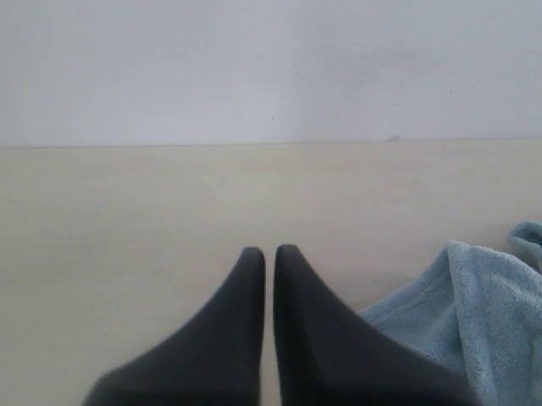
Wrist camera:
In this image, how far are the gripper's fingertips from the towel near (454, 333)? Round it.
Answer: 12 in.
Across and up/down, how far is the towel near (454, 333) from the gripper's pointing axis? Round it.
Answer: 6 in to the right, 7 in down.
